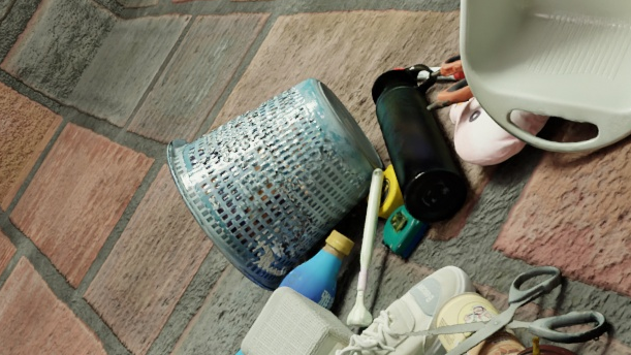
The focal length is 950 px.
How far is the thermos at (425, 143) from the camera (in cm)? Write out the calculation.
Edges: (399, 68), (438, 222)
Physical size across the line of sight ≈ 18.2 cm
Apparent size = sqrt((438 - 399)^2 + (222 - 68)^2) = 159 px
Distance = focal length * physical size / apparent size = 950 * 18.2 / 159 = 108.7 cm
